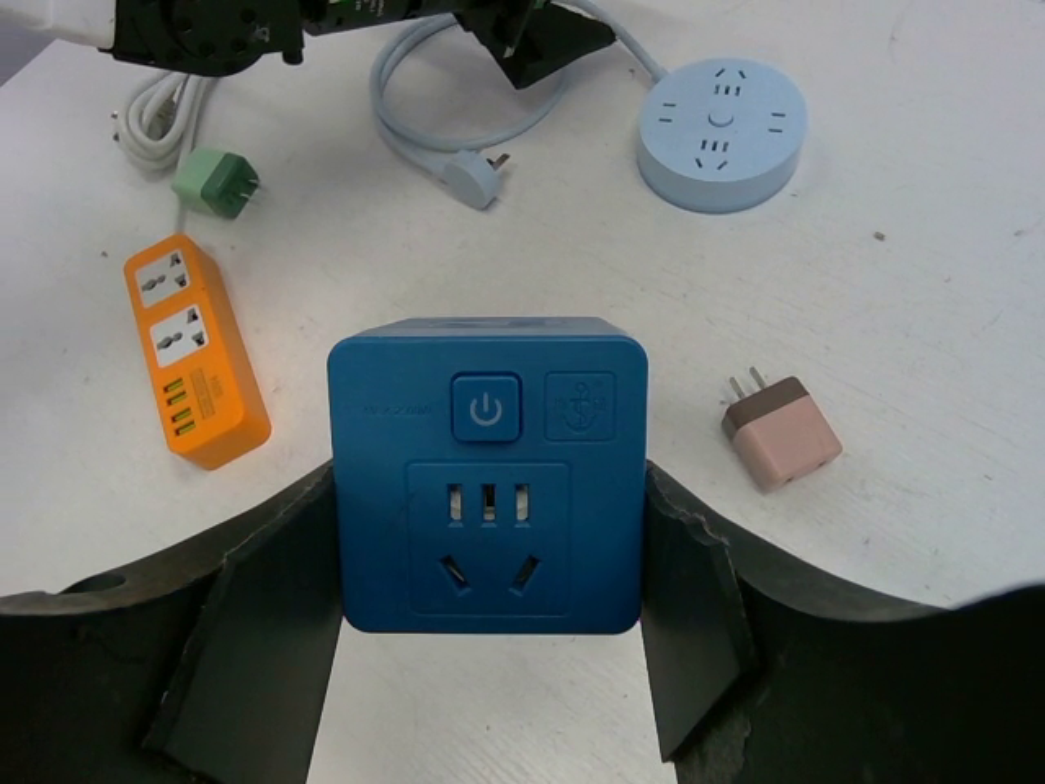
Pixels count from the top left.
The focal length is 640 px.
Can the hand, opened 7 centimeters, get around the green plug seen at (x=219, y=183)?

Yep

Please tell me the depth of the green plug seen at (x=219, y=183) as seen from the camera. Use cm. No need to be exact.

44 centimeters

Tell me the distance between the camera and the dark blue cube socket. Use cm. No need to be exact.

12 centimeters

